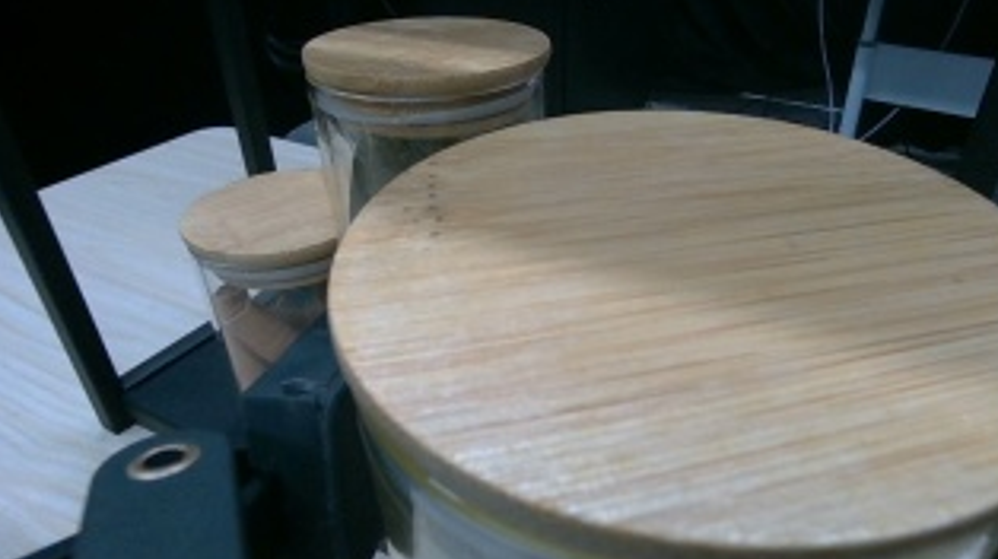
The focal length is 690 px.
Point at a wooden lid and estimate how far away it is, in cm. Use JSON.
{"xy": [259, 227], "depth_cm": 23.3}
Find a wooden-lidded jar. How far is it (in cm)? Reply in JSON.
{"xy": [424, 84], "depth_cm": 16.6}
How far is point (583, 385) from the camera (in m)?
0.064
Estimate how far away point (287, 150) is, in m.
0.543
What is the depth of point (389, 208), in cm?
8.9
